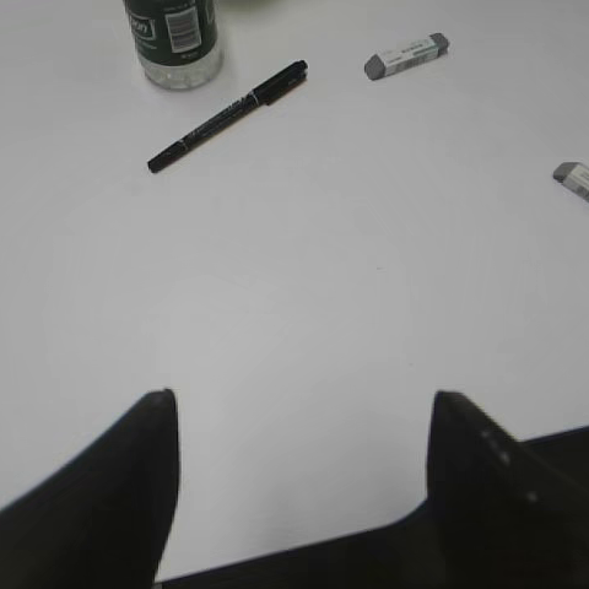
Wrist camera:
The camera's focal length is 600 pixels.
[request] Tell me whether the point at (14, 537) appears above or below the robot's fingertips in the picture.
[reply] Below.
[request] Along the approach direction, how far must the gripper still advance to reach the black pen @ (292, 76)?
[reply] Around 0.363m.
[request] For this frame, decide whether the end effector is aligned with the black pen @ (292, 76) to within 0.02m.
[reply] Nope.
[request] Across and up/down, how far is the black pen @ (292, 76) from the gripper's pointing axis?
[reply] Left 0.003m / up 0.047m.
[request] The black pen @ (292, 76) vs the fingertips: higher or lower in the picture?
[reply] Higher.
